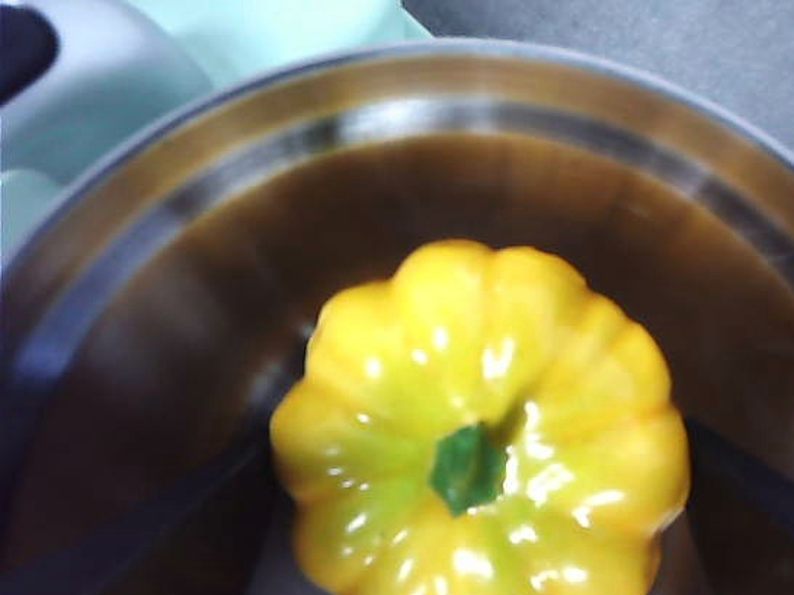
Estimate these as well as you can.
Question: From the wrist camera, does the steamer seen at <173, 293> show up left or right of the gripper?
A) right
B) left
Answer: B

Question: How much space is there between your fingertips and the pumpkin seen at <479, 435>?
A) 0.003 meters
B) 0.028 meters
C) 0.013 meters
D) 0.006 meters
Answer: B

